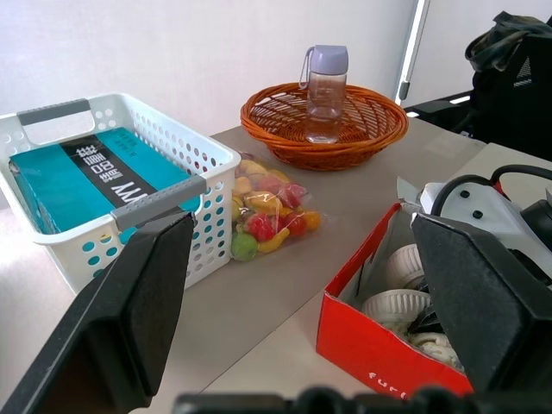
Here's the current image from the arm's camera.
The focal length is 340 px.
- I want to know how far pixel [271, 304] is from the camera. [cm]
= 33.6
- Is the camera more than 100 cm away from pixel [274, 140]? Return a boolean.
= false
- What distance is there between pixel [82, 69] and pixel [218, 237] in cm?
= 44.5
- In this picture, how far from the camera is pixel [383, 127] in cm?
= 59.2
- camera to pixel [218, 237] distance pls
[cm]
= 34.1
- Pixel [274, 140] and pixel [286, 104]: distance in cm?
= 19.4
